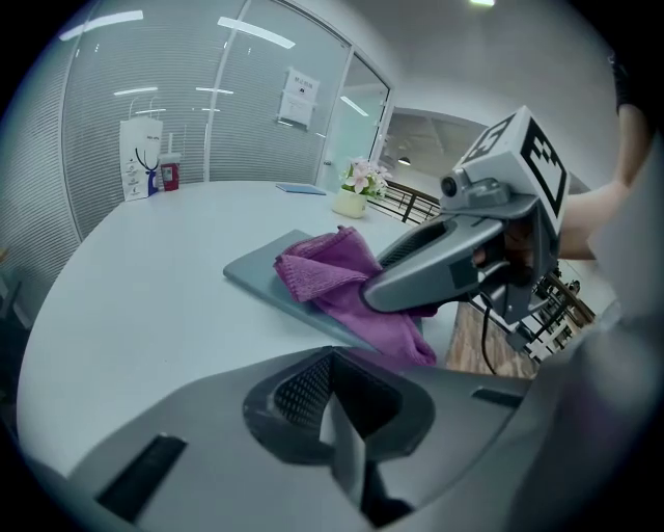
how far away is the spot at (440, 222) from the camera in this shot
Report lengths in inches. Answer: About 4.7 in from the camera.
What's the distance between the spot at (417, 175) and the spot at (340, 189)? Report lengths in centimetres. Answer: ~520.0 cm
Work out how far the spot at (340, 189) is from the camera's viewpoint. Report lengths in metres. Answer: Approximately 0.474 m.
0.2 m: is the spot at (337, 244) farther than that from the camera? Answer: no
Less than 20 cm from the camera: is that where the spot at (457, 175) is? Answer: yes
